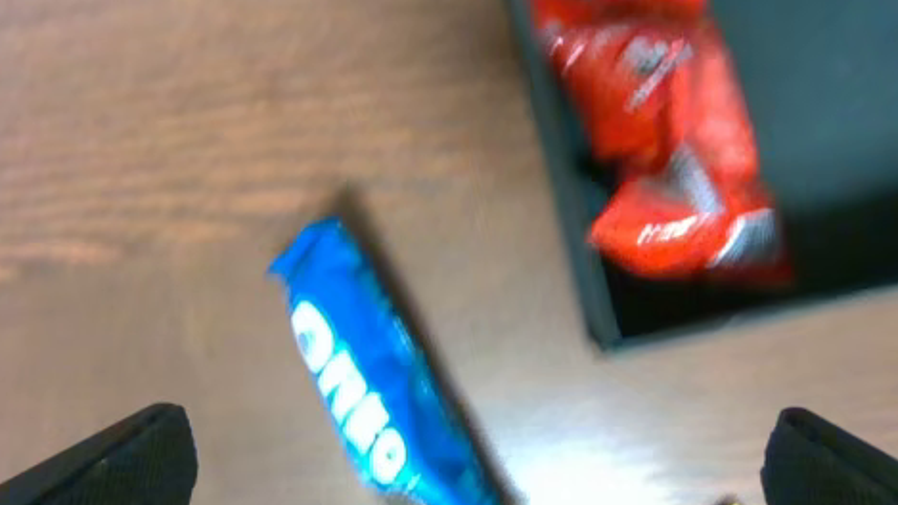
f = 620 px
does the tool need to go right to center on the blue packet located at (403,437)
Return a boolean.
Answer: false
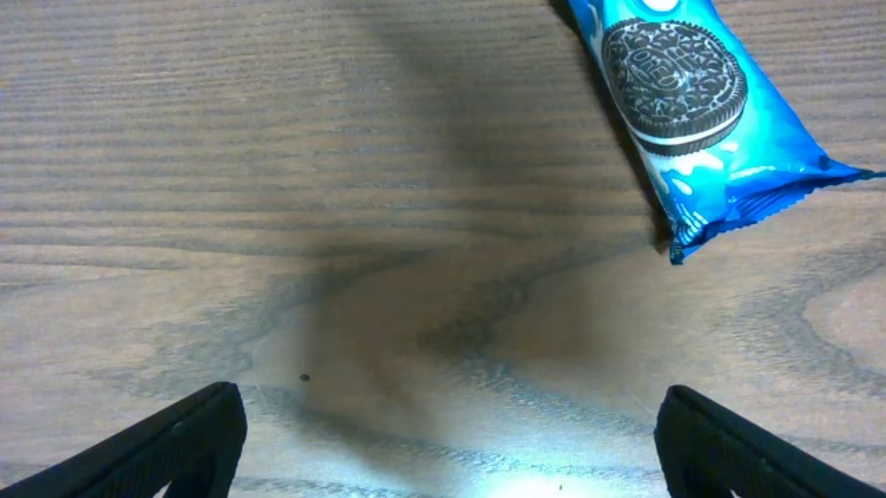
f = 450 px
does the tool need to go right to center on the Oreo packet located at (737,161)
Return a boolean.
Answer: true
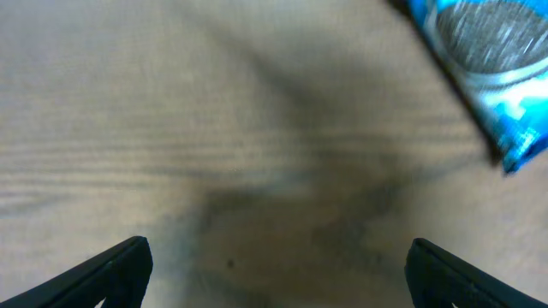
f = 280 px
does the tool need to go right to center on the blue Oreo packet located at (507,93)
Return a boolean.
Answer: true
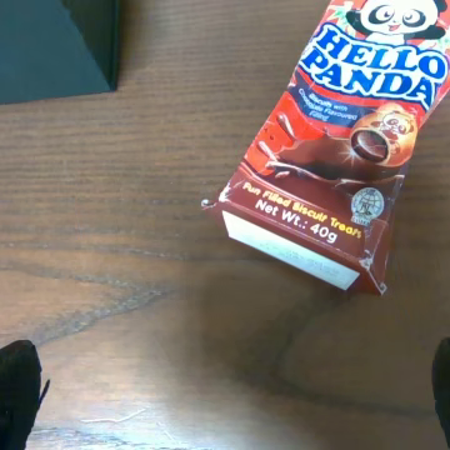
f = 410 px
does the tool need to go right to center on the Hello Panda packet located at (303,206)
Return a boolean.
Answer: true
